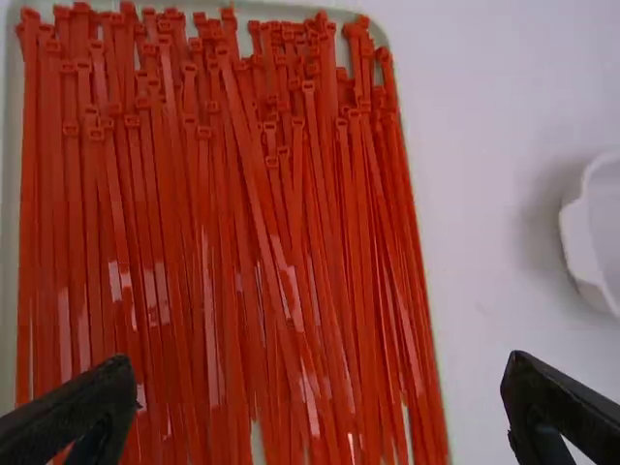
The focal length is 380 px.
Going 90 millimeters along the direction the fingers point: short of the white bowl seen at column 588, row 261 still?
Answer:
Yes
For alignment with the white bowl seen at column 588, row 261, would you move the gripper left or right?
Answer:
Right
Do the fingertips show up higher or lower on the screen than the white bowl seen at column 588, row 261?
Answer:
Lower
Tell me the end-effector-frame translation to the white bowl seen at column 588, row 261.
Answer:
198 millimeters to the right, 65 millimeters down, 169 millimeters forward
